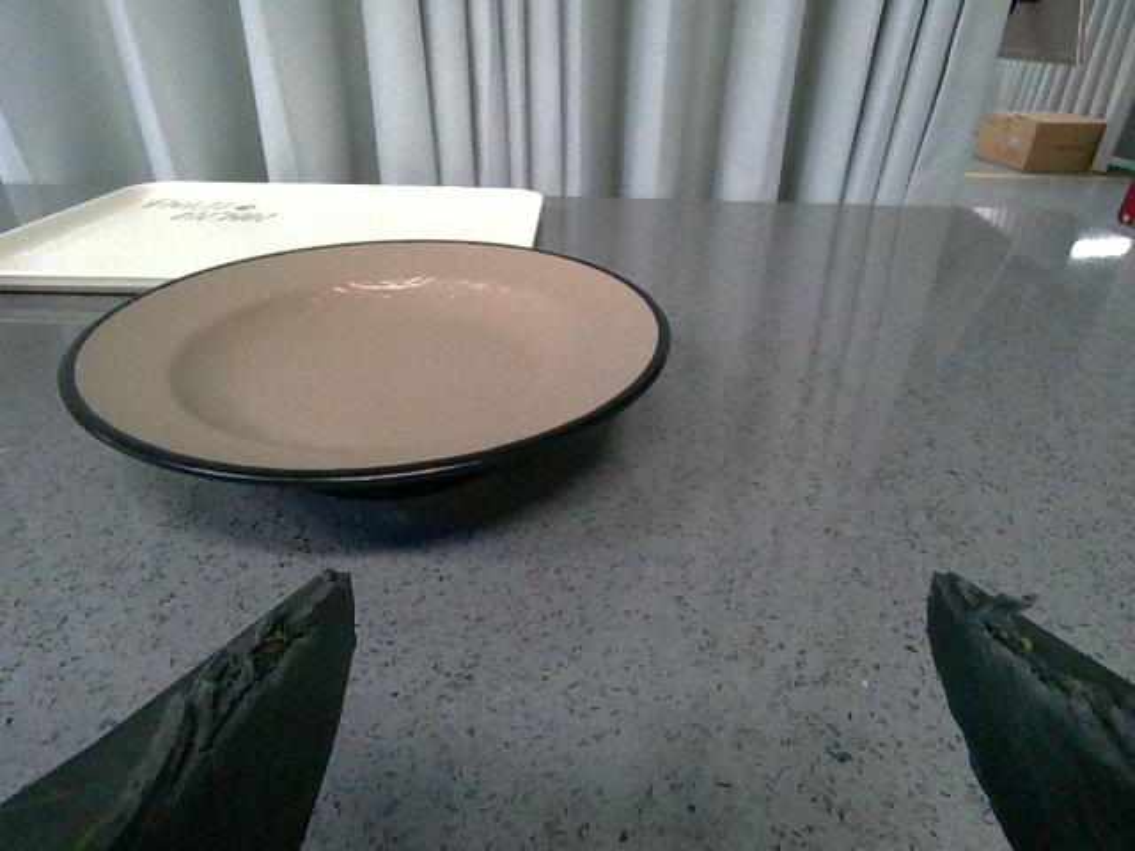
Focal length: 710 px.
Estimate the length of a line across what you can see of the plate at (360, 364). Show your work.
Physical size ≈ 20.5 cm
Opposite edges: (61, 365), (662, 365)
Apparent size = 662 − 61 = 601 px
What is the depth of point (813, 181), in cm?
70.9
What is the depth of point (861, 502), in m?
0.26
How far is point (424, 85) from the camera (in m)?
0.64
